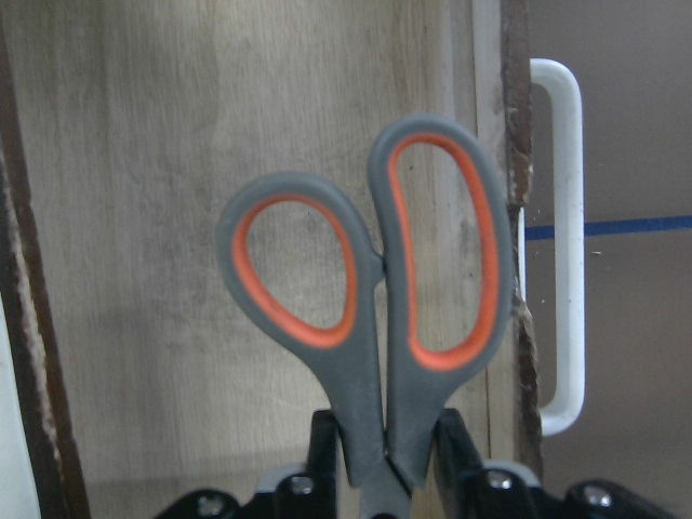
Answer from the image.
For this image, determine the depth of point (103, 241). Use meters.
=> About 0.240 meters
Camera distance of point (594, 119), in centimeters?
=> About 36.0 centimeters
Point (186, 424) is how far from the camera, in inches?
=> About 9.9 inches
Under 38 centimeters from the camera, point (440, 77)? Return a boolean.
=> True
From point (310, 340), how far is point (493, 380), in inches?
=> About 4.1 inches
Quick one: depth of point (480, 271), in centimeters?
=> About 21.8 centimeters
